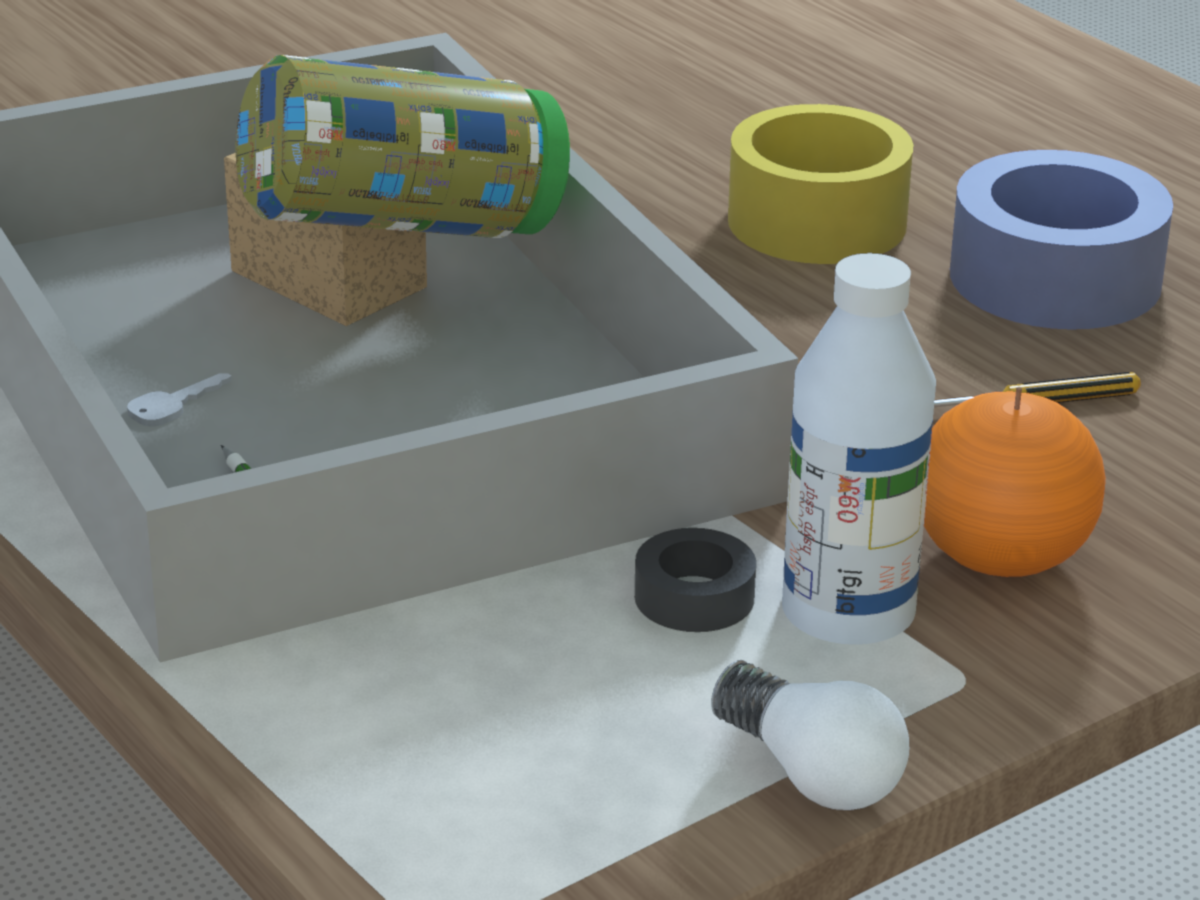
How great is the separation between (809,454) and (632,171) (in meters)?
0.457

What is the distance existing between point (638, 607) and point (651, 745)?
0.095 metres

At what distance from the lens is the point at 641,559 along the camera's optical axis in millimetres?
1174

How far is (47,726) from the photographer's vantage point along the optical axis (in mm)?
2269

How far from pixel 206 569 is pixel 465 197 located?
0.271m

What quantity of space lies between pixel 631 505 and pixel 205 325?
285 mm

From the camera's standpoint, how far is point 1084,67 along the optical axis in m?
1.673

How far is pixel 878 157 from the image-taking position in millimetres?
1490

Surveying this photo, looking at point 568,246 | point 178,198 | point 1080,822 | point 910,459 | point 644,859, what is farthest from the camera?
point 1080,822

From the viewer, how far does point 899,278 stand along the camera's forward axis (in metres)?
1.089

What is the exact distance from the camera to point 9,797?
218.9 cm

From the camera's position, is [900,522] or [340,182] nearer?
[900,522]

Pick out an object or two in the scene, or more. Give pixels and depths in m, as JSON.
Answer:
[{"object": "key", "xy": [172, 403], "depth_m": 1.304}, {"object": "screwdriver", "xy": [1072, 388], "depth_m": 1.323}]

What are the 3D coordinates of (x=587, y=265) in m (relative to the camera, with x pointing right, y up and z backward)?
(-0.006, 0.093, -1.372)

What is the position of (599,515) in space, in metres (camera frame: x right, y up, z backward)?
(0.000, -0.029, -1.204)

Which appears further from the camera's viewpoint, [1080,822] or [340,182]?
[1080,822]

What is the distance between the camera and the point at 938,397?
133.1 centimetres

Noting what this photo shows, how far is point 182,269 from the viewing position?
1.428 m
